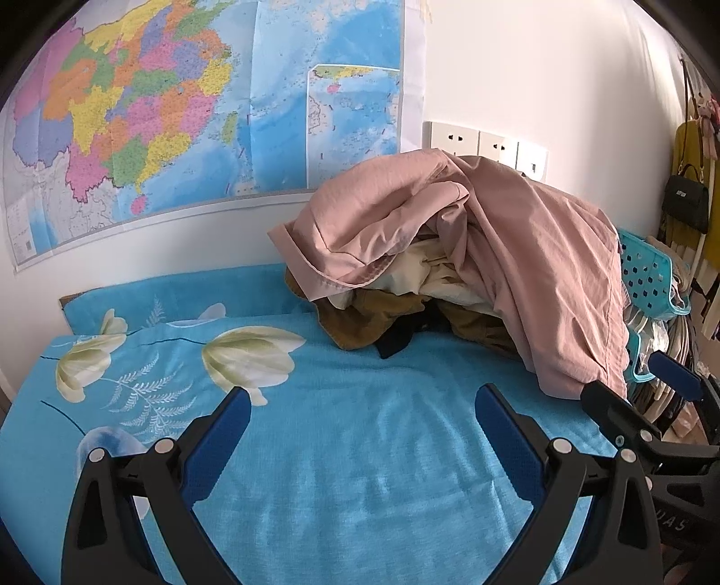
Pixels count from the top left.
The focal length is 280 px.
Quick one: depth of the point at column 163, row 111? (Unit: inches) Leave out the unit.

9

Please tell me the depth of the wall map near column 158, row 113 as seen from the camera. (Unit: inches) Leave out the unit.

9

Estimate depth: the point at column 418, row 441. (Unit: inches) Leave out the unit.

9

